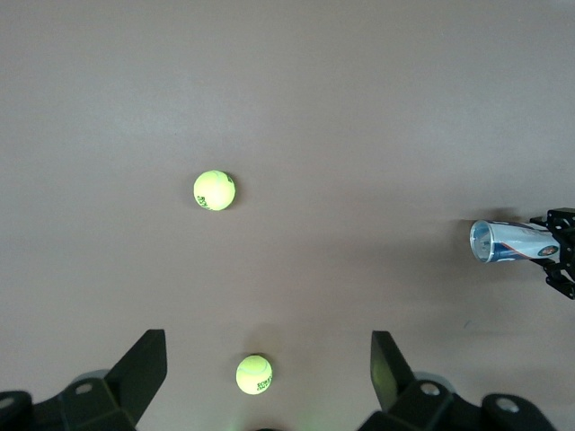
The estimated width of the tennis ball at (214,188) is 0.066 m.
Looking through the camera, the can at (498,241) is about 0.539 m away.
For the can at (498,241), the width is 0.059 m.
